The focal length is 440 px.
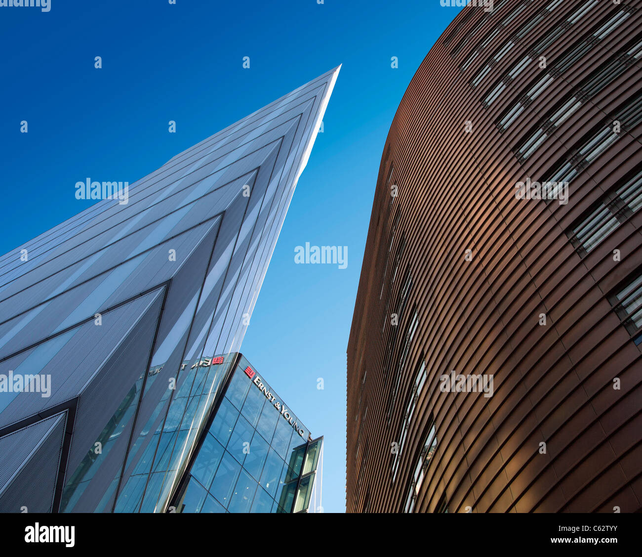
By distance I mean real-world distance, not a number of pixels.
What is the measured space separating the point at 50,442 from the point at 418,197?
53.7 ft

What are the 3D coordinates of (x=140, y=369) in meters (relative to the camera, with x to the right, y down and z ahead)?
(-1.84, 0.92, 4.46)

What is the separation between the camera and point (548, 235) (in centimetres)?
1021

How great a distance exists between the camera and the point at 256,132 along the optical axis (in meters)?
14.2

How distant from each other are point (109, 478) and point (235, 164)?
7594 millimetres

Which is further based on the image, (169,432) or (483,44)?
(483,44)

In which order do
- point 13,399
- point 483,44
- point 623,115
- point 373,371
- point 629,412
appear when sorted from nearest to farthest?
point 13,399, point 629,412, point 623,115, point 483,44, point 373,371

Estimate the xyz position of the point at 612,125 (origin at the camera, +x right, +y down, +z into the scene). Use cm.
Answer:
(685, -359, 1036)

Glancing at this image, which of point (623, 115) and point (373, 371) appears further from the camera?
point (373, 371)

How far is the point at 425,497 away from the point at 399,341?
6209mm

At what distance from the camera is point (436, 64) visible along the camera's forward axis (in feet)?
70.2

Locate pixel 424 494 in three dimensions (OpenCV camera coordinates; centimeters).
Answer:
(280, 584, 1191)

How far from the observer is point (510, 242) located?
442 inches

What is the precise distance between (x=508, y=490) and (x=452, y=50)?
19.3 m

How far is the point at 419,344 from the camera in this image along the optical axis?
1419 centimetres

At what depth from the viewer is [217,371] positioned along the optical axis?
14.0 m

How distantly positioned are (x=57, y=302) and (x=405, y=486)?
11.5m

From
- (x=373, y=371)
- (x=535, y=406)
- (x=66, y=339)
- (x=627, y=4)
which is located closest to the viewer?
(x=66, y=339)

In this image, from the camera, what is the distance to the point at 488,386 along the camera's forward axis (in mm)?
9891

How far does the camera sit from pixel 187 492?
15.0m

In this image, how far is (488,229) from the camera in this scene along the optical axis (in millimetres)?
12312

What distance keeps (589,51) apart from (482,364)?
9620 millimetres

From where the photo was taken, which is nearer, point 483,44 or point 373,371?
point 483,44
